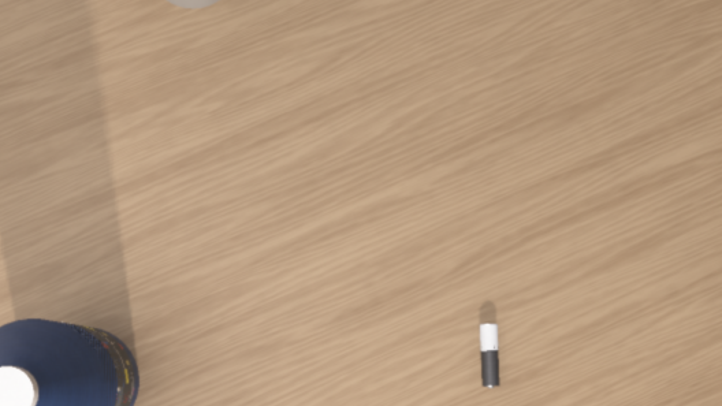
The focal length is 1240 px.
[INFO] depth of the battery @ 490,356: 100.0 cm
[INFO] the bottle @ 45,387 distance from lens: 70.6 cm
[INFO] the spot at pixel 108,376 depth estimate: 79.0 cm
